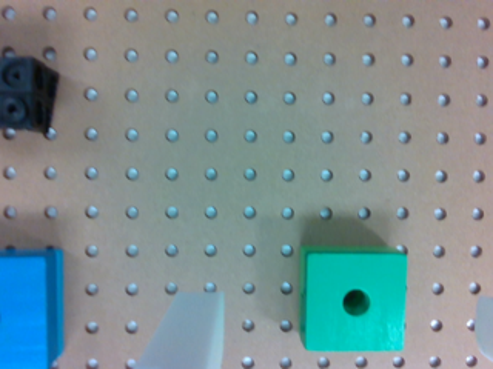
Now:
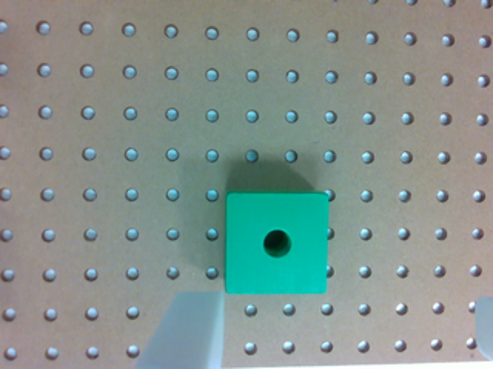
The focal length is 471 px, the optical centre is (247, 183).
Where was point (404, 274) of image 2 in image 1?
[474, 327]
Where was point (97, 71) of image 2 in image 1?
[181, 135]
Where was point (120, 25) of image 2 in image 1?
[204, 92]
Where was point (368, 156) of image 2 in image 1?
[441, 212]
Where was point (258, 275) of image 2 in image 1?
[337, 335]
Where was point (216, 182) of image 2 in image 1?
[291, 238]
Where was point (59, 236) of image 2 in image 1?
[142, 289]
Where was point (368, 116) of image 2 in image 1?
[441, 174]
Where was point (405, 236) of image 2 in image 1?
[476, 290]
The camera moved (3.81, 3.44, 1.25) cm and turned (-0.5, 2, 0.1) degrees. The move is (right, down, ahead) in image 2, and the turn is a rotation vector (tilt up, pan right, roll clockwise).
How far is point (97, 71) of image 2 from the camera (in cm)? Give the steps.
In image 1: (181, 135)
Lens distortion: small
Corrected for the turn = (181, 135) rotated by (0.5, -2, -0.1) degrees = (164, 131)
Shift in x = 164 - 97 = 67 px
Pixels from centre = 164 - 247 = -83 px
Depth = (focal length * move right - pixels from centre * move ahead) / shift = (471 * 3.81 - (-83) * 1.25) / 67 = (1794.51 - (-103.75)) / 67 = 1898.26 / 67 = 28.3 cm
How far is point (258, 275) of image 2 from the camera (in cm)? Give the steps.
In image 1: (337, 335)
Lens distortion: small
Corrected for the turn = (337, 335) rotated by (0.5, -2, -0.1) degrees = (320, 329)
Shift in x = 320 - 258 = 62 px
Pixels from centre = 320 - 247 = 73 px
Depth = (focal length * move right - pixels from centre * move ahead) / shift = (471 * 3.81 - 73 * 1.25) / 62 = (1794.51 - 91.25) / 62 = 1703.26 / 62 = 27.5 cm
